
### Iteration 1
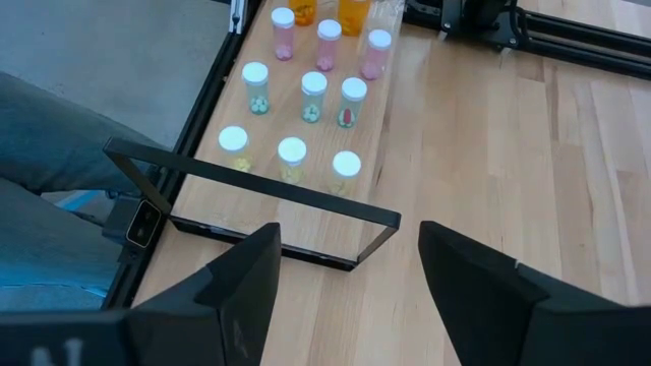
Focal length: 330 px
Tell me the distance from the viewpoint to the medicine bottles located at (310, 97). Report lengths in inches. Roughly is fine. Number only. 14
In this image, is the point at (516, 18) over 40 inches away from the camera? no
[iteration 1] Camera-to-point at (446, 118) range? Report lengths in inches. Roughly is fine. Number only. 19
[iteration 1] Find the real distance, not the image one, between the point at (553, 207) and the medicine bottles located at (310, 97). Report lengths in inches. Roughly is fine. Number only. 14

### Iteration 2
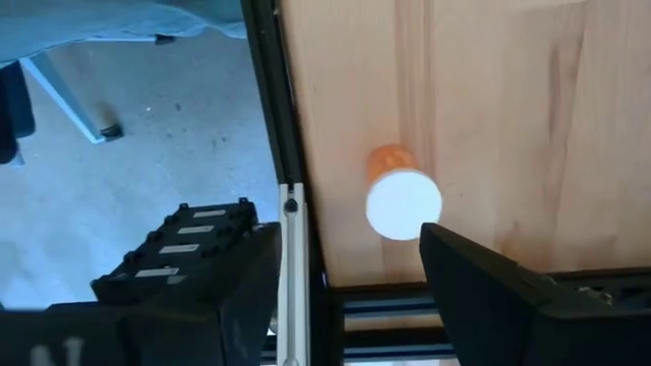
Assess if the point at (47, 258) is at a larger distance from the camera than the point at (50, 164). yes
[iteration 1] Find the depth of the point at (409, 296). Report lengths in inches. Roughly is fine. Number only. 15

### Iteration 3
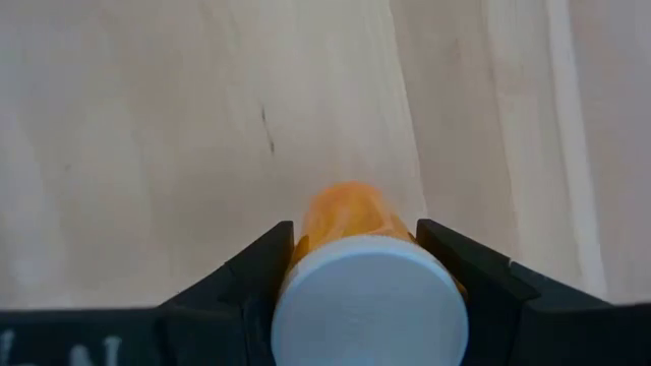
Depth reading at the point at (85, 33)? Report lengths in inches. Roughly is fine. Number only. 6

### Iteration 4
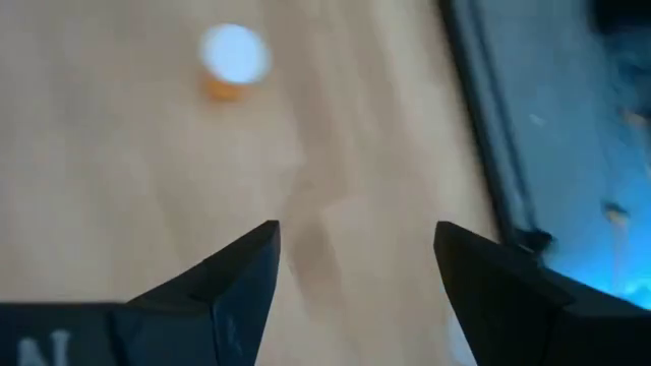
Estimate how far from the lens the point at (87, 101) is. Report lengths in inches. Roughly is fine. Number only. 10

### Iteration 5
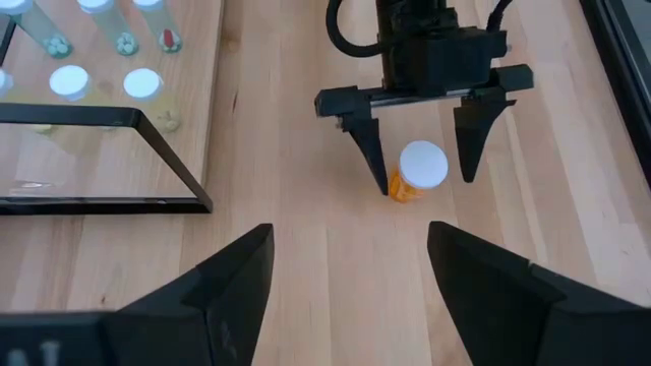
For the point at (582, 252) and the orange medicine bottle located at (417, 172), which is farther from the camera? point at (582, 252)
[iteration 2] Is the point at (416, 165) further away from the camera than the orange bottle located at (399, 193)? yes

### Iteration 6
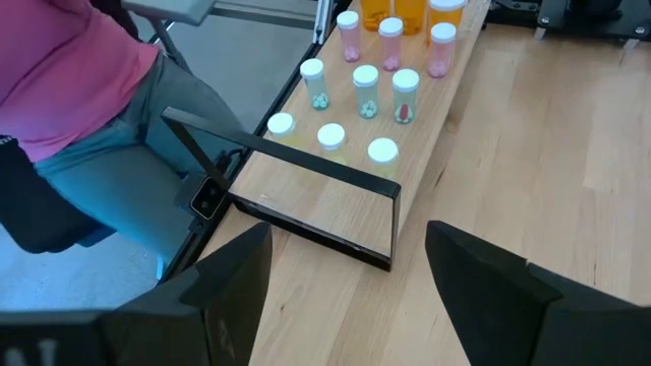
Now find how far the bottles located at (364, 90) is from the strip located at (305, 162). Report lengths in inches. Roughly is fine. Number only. 7
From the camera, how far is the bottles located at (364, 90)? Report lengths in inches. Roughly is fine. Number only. 14
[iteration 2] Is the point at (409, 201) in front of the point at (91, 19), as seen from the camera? yes
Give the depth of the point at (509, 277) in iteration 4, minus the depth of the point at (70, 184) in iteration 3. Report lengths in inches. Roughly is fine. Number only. -4
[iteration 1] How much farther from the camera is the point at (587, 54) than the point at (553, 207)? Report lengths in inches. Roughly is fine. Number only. 4
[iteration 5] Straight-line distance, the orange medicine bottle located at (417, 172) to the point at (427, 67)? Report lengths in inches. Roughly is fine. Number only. 4
